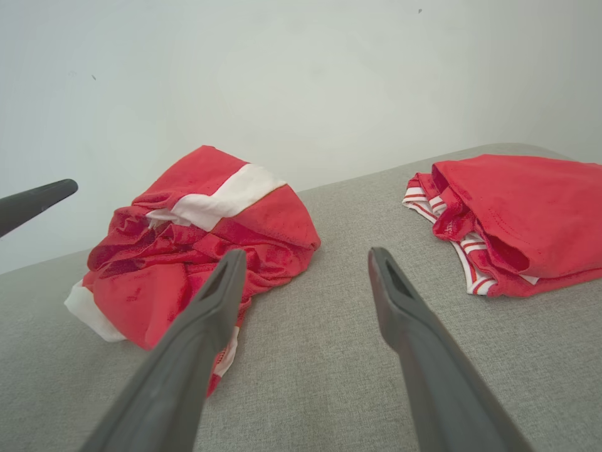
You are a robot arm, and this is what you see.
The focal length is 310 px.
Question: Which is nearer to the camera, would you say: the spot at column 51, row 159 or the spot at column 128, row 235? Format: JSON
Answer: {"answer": "spot at column 128, row 235"}

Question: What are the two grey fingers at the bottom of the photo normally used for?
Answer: They are normally used to grip and pick things up.

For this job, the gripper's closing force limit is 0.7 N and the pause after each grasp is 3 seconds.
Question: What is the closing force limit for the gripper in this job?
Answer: The closing force limit is 0.7 N.

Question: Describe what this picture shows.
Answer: Two crumpled red and white cloth items lie apart on a grey fabric-like surface in front of a pale wall, with two grey gripper fingers reaching in from the bottom and a dark rounded object poking in at the left.

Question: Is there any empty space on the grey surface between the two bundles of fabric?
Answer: Yes, there is a clear stretch of grey surface between them.

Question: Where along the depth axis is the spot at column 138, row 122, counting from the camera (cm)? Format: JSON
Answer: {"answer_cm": 58.3}

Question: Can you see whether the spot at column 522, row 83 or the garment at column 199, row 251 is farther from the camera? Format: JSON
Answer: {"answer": "spot at column 522, row 83"}

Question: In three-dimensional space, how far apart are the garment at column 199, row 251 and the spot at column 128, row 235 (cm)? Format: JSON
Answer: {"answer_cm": 6.3}

